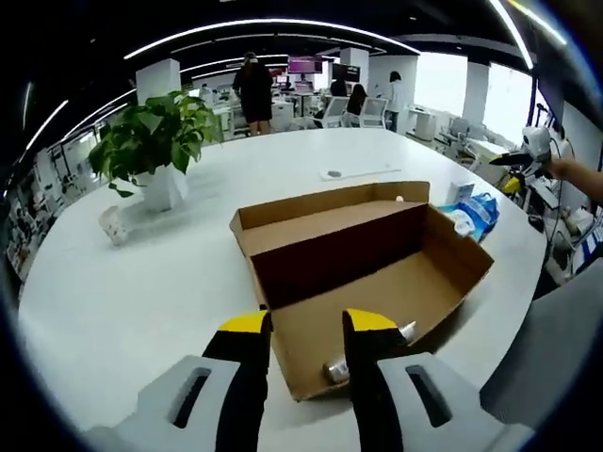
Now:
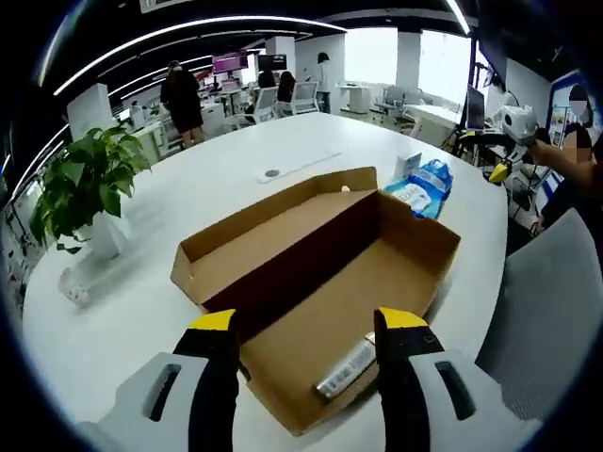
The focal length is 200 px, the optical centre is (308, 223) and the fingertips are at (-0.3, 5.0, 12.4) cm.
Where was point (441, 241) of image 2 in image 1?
[475, 260]
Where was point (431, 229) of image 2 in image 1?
[468, 248]
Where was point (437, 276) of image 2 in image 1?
[465, 292]
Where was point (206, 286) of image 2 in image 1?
[255, 247]
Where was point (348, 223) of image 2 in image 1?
[395, 228]
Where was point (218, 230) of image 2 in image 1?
[276, 207]
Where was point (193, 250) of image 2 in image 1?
[248, 220]
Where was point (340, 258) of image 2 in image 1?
[381, 259]
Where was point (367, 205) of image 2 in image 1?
[415, 218]
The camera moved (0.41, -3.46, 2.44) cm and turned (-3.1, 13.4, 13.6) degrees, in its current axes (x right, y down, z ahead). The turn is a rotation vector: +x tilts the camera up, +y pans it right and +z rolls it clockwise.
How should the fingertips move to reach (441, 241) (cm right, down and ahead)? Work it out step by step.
Same point in image 1: (475, 260)
Lens distortion: too large to triangulate
Depth ≈ 23.9 cm
Right of the camera ≈ 19.1 cm
Down from the camera ≈ 2.6 cm
From the fingertips = (right, down, depth) - fingertips = (19.1, 2.6, 23.9) - (-0.3, 5.0, 12.4) = (19.4, -2.4, 11.5) cm
Between the fingers? no
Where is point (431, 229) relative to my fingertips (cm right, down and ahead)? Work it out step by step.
Same point in image 1: (468, 248)
Lens distortion: too large to triangulate
Depth ≈ 24.6 cm
Right of the camera ≈ 17.5 cm
Down from the camera ≈ 0.8 cm
From the fingertips = (right, down, depth) - fingertips = (17.5, 0.8, 24.6) - (-0.3, 5.0, 12.4) = (17.8, -4.2, 12.2) cm
Between the fingers? no
